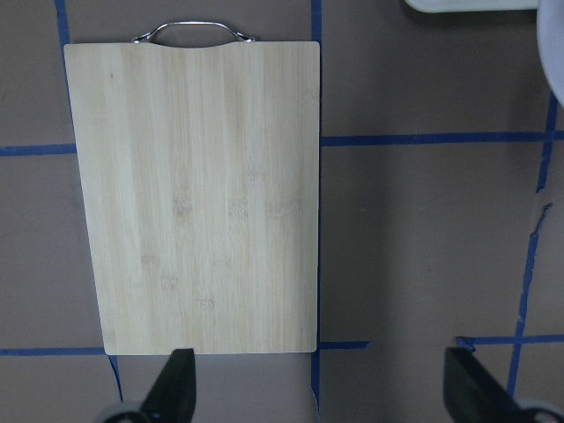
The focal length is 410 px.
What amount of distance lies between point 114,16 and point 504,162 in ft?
1.35

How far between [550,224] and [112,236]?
469mm

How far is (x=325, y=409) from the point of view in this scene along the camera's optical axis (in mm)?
503

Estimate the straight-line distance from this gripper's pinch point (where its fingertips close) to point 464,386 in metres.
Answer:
0.06

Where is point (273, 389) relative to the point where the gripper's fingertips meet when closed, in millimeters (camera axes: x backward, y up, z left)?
(-334, -155, 25)

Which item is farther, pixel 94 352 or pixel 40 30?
pixel 94 352

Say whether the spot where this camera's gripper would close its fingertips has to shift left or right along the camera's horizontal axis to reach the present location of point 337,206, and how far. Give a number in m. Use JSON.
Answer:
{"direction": "right", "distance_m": 0.044}

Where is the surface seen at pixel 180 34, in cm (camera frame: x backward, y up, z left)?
(-39.0, 17.0, 9.9)

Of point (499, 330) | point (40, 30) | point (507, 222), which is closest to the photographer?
point (40, 30)

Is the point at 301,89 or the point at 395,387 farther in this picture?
the point at 395,387

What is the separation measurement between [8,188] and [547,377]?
65.5cm

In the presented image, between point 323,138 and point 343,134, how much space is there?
20 millimetres

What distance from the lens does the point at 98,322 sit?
1.543ft

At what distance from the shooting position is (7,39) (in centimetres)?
39.0

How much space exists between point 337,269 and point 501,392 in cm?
34.2

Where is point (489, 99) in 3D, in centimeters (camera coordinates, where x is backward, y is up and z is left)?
(-40.7, 11.4, -20.5)

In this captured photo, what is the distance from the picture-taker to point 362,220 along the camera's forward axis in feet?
1.45

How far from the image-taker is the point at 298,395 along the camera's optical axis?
49.8 cm

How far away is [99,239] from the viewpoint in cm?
43.1

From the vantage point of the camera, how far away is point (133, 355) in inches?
18.96

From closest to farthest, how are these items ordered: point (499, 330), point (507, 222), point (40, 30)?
point (40, 30) → point (507, 222) → point (499, 330)

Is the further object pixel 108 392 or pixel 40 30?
pixel 108 392

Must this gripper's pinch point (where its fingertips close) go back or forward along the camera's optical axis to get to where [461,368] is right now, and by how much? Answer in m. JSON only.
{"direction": "back", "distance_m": 0.030}

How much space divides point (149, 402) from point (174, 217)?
325mm

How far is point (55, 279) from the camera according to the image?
0.46 metres

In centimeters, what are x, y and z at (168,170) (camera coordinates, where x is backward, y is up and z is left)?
(-41.2, 4.3, 11.7)

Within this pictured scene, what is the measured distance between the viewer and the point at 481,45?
39.5 cm
